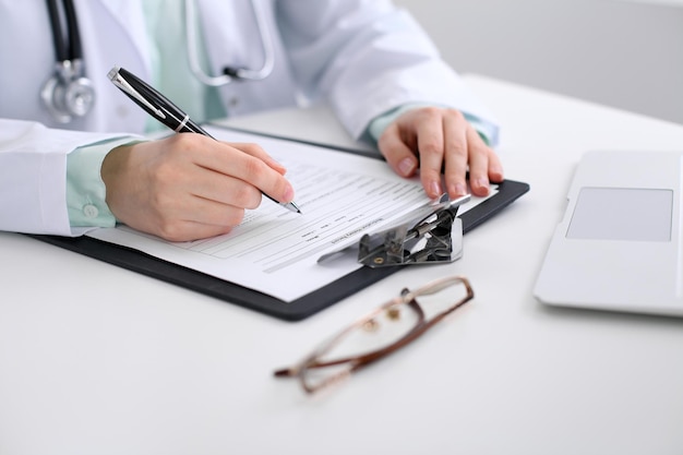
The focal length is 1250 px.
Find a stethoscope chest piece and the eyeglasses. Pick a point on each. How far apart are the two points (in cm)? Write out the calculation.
Stethoscope chest piece: at (68, 92), depth: about 90.7 cm
Eyeglasses: at (380, 333), depth: about 62.3 cm
Difference in the image plane: about 26.5 cm
Depth difference = 90.7 - 62.3 = 28.4 cm
Distance = sqrt(difference in the image plane^2 + depth difference^2) = sqrt(26.5^2 + 28.4^2) = 38.8 cm
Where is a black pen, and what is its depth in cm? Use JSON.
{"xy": [166, 110], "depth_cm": 72.6}
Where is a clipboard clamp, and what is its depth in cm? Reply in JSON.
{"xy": [417, 237], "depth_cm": 70.2}
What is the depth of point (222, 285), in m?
0.665
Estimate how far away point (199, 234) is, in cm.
71.9
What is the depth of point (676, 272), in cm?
65.6
